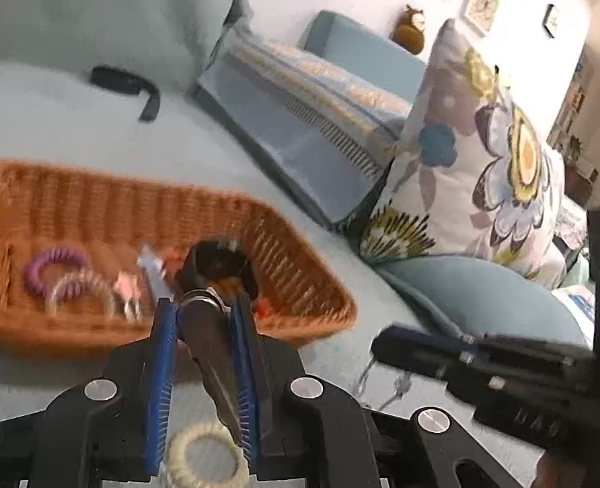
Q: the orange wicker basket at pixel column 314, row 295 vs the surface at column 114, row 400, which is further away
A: The orange wicker basket at pixel column 314, row 295
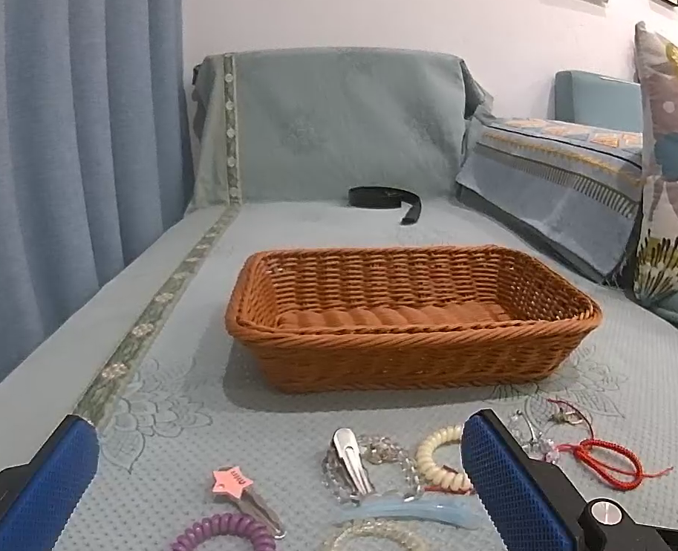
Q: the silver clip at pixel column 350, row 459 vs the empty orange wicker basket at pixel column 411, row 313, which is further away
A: The empty orange wicker basket
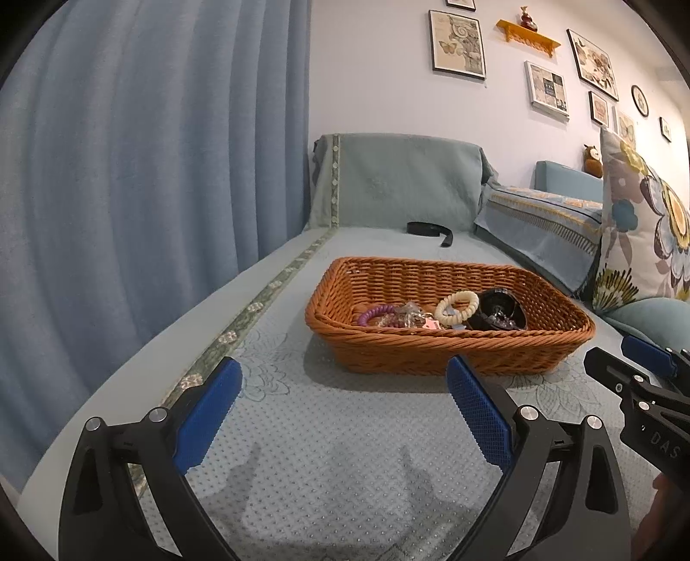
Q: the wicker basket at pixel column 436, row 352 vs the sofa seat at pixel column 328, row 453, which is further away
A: The wicker basket
